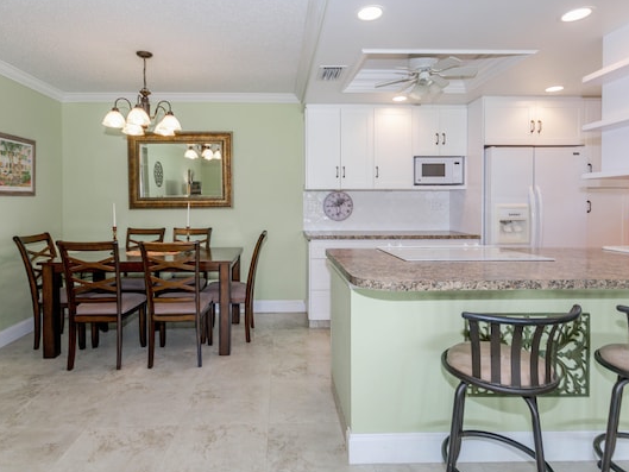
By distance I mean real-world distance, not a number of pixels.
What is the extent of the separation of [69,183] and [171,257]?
79.3 inches

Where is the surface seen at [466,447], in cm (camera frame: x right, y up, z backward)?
(71, -98, -203)

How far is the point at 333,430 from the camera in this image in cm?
230

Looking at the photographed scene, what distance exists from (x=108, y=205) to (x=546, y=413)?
4.35m

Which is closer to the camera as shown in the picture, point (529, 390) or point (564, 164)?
point (529, 390)

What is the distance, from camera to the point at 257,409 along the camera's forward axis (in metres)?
2.55

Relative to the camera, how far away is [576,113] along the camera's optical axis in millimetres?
3977

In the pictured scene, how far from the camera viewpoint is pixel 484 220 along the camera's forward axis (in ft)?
13.3

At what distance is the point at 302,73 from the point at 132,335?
2790 millimetres

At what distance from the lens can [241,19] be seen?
2795 millimetres

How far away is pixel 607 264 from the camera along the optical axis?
2027 mm

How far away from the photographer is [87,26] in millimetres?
2915

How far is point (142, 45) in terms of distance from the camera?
323 cm

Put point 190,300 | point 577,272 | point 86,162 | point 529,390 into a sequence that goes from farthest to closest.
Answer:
point 86,162
point 190,300
point 577,272
point 529,390

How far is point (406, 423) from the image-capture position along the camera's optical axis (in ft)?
6.65

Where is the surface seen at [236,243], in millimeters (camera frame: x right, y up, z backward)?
(-852, -77, -4731)

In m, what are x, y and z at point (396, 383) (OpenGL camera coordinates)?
(0.38, -0.68, -2.02)

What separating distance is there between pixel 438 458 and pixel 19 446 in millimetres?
2033

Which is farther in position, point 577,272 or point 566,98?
point 566,98

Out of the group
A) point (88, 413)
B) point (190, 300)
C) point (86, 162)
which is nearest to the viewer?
point (88, 413)

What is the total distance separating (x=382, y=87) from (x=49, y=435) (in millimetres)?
3209

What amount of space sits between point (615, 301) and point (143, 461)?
7.54 feet
